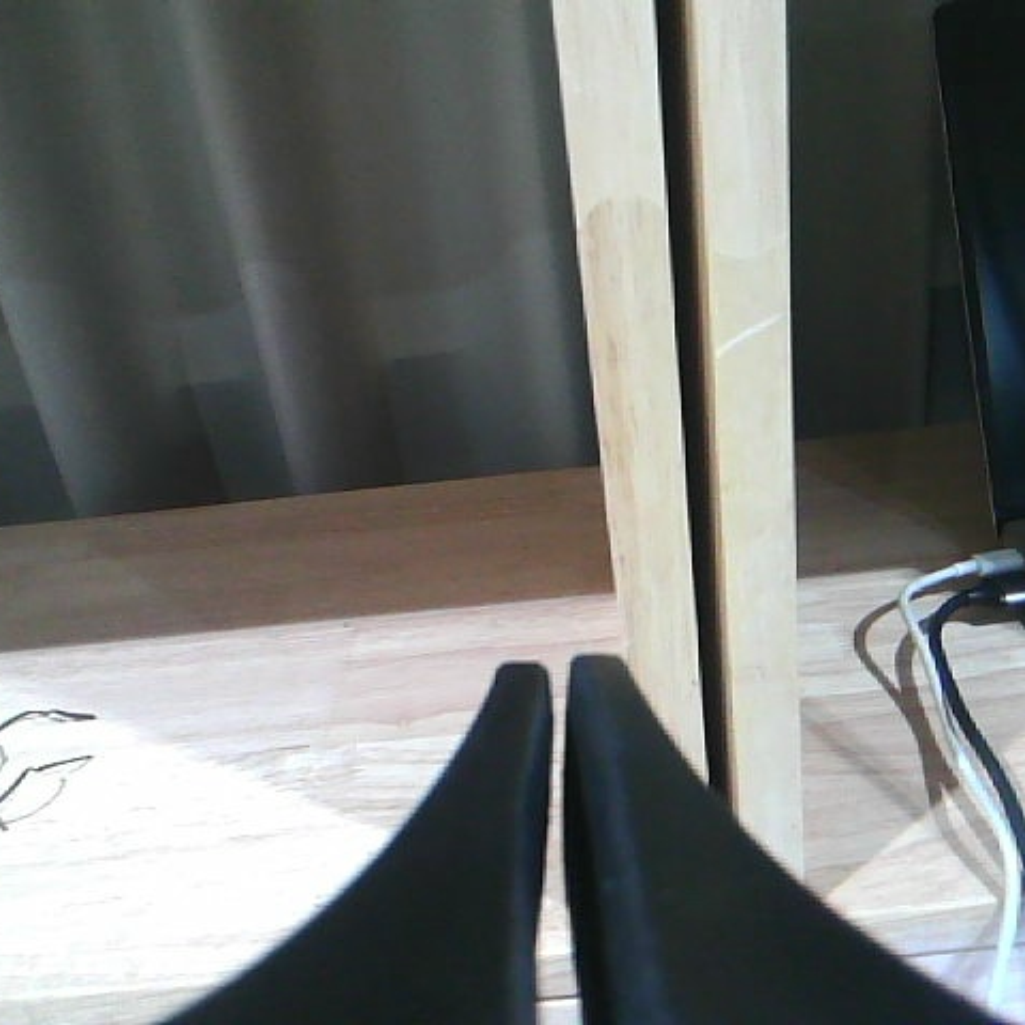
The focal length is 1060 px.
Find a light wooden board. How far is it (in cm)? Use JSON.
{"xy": [605, 37], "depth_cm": 19.3}
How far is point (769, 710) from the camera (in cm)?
26.5
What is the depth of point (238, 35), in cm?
54.5
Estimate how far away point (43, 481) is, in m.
0.663
